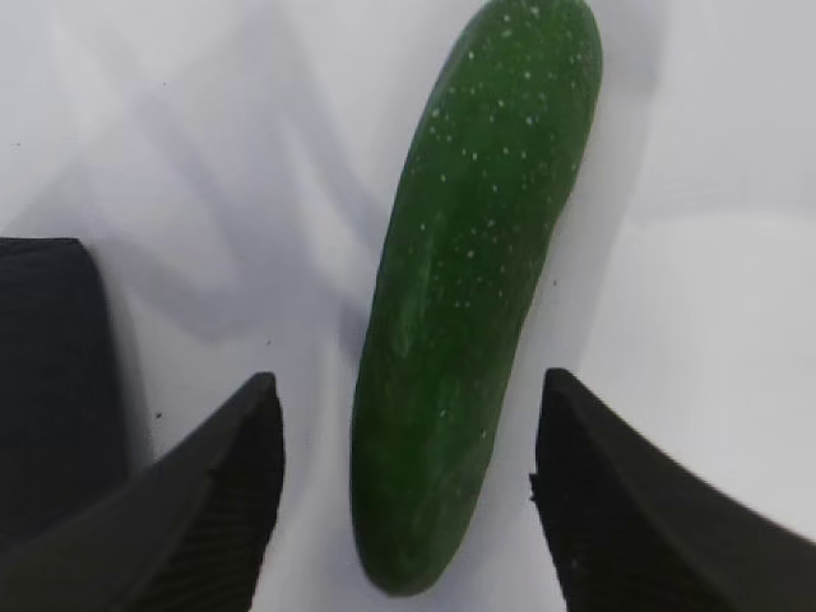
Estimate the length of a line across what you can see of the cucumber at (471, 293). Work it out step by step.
Actual size ≈ 4.3 cm
Endpoints: (380, 265), (527, 310)
Size in pixels = √((527 - 380)² + (310 - 265)²) = 154 px
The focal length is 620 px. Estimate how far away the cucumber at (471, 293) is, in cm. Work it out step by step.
Distance from the camera = focal length · actual size / size in pixels = 620 · 4.3 / 154 = 17.3 cm
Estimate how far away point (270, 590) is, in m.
0.243
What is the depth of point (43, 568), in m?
0.062
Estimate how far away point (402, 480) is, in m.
0.178
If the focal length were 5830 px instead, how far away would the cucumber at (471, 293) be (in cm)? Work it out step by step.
Distance from the camera = focal length · actual size / size in pixels = 5830 · 4.3 / 154 = 162.8 cm
